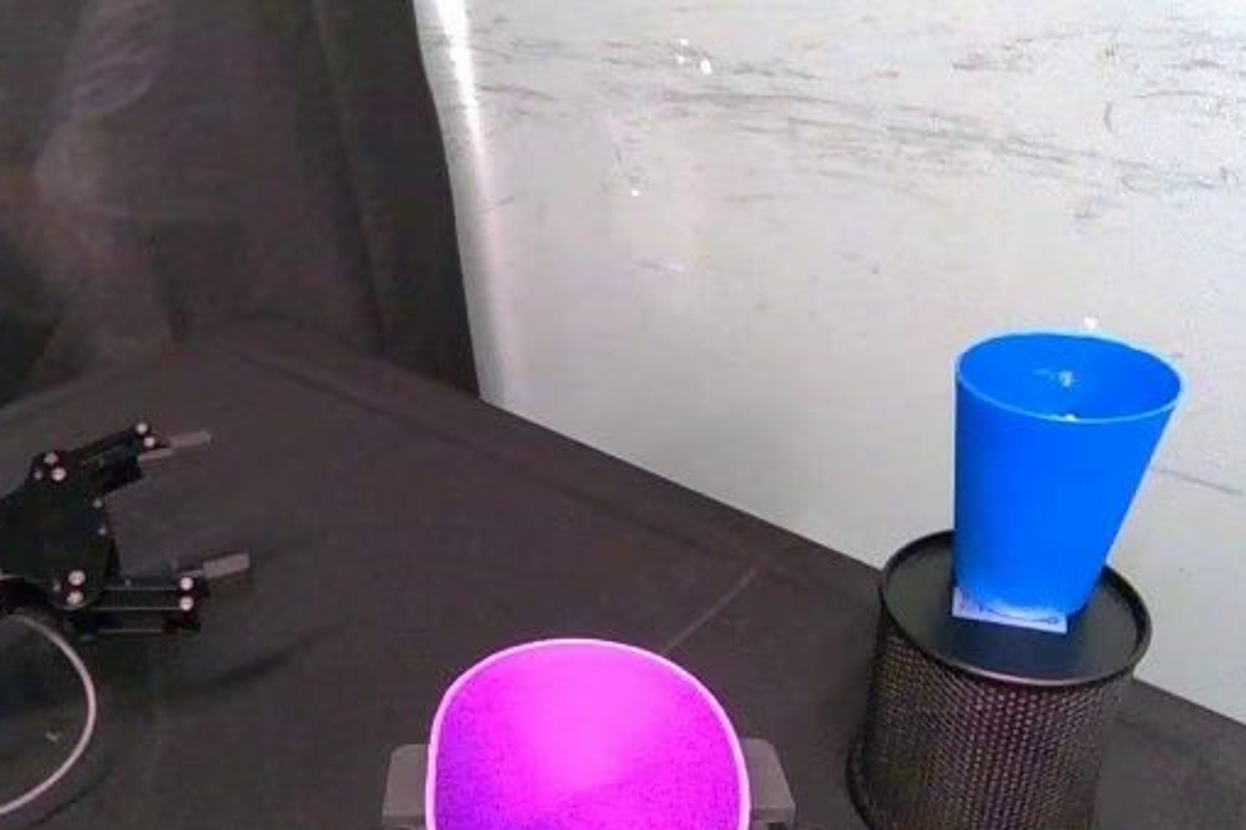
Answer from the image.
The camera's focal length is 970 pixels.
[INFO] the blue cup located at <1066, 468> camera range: 280 mm
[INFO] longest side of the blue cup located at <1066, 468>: 92 mm
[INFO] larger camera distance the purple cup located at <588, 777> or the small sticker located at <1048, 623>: the small sticker
